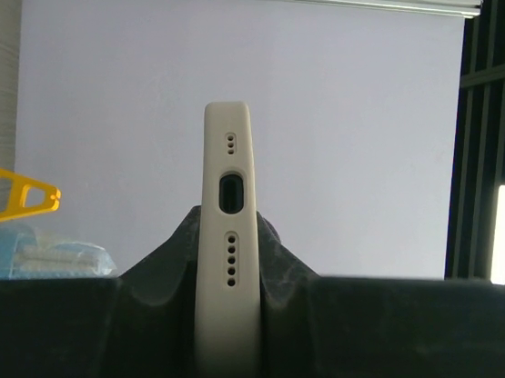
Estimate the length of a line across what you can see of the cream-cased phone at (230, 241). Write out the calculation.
Real size ≈ 1.3 cm
Edge pixels: (199, 241), (257, 241)
Size in the image = 257 - 199 = 58 px
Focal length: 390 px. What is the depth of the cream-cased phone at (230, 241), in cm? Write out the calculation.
Depth = focal length · real size / size in the image = 390 · 1.3 / 58 = 8.7 cm
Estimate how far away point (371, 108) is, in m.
0.85
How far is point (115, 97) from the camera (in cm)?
80.8
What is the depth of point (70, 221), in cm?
81.6
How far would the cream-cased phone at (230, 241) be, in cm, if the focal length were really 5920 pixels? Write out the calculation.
Depth = focal length · real size / size in the image = 5920 · 1.3 / 58 = 132.7 cm
